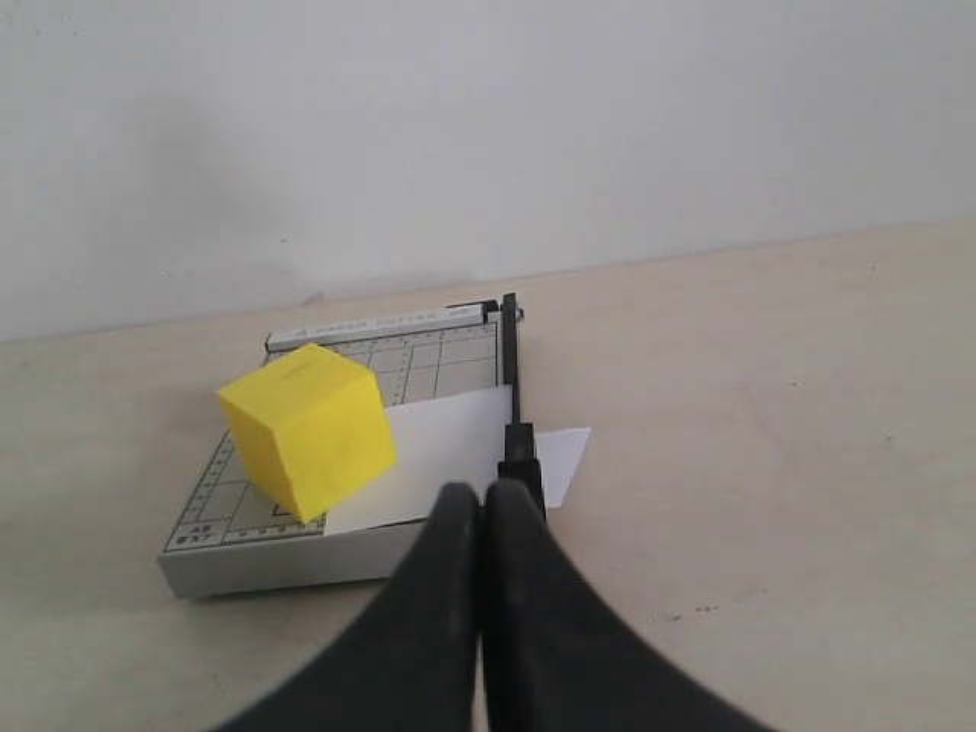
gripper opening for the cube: 0.09 m.
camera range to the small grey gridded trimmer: 0.38 m.
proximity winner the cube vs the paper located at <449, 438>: The cube.
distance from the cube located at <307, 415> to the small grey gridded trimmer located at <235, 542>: 0.08 m.
